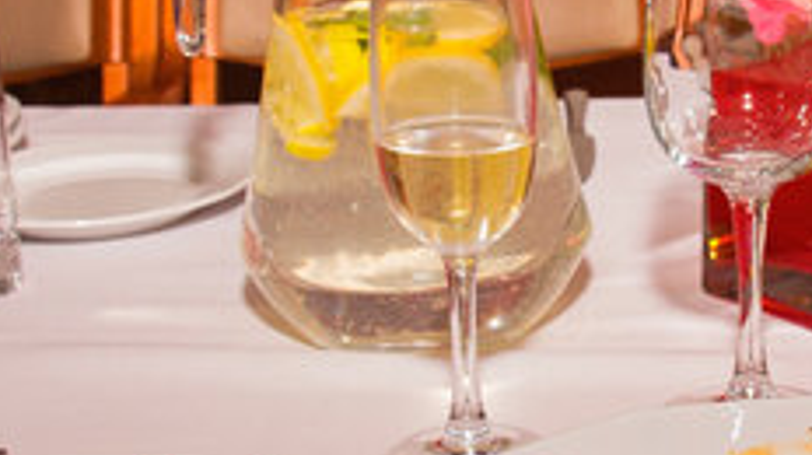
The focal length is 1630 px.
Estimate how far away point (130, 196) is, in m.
1.349
